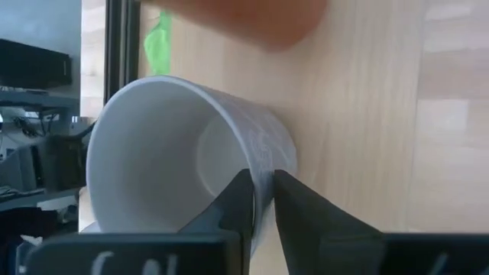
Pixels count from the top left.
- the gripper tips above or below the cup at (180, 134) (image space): Below.
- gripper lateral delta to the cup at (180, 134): 5cm to the left.
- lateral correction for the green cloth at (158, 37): Left.
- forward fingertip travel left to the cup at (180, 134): 6cm.
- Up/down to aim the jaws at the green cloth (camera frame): Up.
